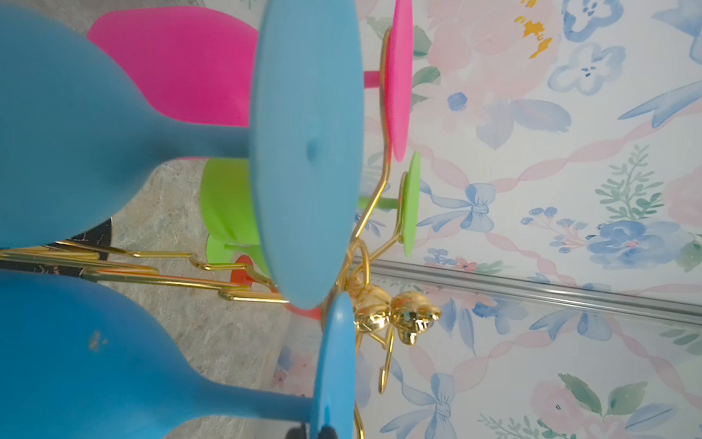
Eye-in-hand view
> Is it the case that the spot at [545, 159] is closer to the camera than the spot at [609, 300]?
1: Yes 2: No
1
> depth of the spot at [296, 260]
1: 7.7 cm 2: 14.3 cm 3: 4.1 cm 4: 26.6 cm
1
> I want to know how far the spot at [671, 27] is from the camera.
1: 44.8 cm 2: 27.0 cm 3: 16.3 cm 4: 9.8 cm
1
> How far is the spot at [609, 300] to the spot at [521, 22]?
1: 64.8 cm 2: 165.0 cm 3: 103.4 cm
1
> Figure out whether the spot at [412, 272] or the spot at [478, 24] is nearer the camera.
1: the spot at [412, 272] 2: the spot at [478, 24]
2
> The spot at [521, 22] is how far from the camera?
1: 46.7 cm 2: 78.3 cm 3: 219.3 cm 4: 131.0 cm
1
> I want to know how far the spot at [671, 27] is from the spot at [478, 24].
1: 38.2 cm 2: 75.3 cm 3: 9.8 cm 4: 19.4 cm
4
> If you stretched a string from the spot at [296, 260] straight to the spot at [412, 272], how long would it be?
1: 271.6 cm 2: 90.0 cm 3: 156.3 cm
2
